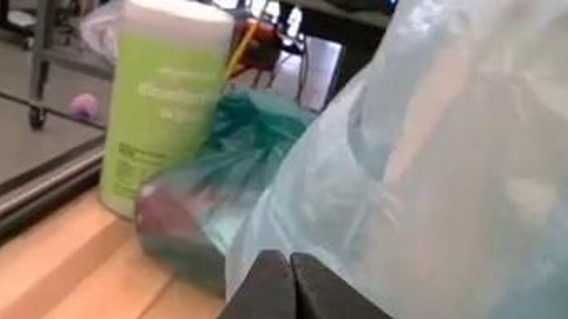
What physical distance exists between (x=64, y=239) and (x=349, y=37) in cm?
63.7

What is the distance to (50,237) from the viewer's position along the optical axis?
48.5 cm

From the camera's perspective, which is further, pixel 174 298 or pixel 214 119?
pixel 214 119

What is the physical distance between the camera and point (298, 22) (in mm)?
1004

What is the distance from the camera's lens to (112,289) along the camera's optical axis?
1.435ft

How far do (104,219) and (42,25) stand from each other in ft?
7.514

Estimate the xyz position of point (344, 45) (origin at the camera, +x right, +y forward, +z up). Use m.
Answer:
(0.105, 0.973, 0.198)

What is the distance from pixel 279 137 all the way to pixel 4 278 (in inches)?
10.18

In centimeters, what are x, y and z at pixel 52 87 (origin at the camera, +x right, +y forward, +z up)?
(-138.7, 316.3, 43.0)

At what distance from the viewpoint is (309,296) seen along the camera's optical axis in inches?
3.23

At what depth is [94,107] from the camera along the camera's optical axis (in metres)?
3.080

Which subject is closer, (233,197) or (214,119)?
(233,197)

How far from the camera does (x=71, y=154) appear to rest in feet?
8.362

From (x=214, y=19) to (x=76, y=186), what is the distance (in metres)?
0.232

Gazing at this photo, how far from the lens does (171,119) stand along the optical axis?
20.33 inches

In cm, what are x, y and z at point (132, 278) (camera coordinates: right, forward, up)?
(-13.3, 46.1, -10.4)

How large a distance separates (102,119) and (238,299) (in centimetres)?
315.9

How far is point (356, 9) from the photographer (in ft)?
3.085

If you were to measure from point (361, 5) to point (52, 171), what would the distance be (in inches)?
71.95

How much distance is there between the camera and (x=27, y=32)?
12.884 ft
